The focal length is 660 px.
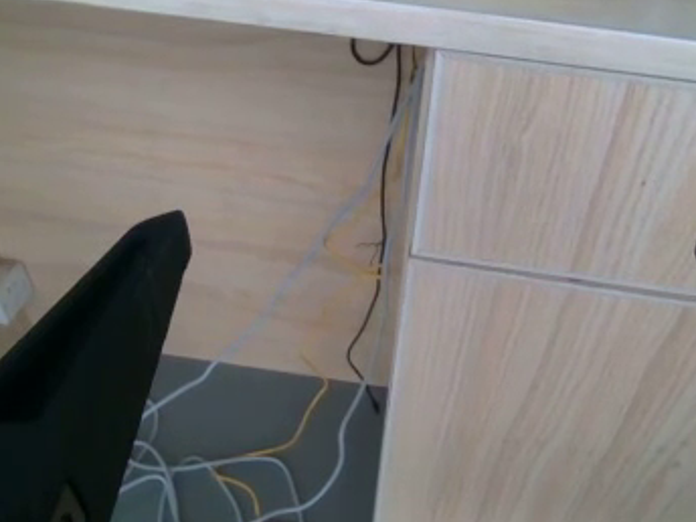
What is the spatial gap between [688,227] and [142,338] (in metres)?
0.290

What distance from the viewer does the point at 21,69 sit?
36.63 inches

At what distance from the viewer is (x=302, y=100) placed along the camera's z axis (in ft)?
2.851

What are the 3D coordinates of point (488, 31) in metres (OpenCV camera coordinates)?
(0.059, -0.096, 0.274)

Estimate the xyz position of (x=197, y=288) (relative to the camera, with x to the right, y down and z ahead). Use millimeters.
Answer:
(-255, 46, 1162)

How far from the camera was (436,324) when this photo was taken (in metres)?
0.406

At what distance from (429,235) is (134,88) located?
0.679 m

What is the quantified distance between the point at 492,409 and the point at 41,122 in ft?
2.655

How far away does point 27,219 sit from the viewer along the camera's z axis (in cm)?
113.0

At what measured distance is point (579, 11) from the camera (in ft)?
0.910

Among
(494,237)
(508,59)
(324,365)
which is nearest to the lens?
(508,59)

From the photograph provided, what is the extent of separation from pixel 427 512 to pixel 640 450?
20.3cm

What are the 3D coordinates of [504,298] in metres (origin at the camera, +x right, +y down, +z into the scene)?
(0.090, 0.021, 0.379)

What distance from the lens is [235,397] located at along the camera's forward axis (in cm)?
122.4

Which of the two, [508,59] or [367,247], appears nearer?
[508,59]

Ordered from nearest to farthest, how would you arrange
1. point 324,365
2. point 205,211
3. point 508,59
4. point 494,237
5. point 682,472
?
1. point 508,59
2. point 494,237
3. point 682,472
4. point 205,211
5. point 324,365

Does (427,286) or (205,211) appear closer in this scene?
(427,286)

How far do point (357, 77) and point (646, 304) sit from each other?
1.828ft

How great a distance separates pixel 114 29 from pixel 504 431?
27.51 inches

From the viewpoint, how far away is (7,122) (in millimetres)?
997

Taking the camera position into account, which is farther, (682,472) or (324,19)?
(682,472)

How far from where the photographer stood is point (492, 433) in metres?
0.474

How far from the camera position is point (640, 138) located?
0.293 metres
